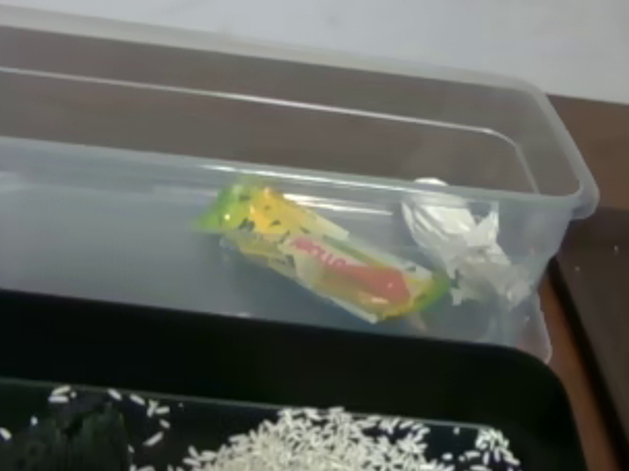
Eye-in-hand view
The tub at (5, 145) sits 25.3 cm from the camera.
The z-distance from the camera to the point at (139, 54) is 36.2 cm.
The segment joining the wrapper at (330, 255) and the tub at (5, 145) has a length of 12.4 cm.
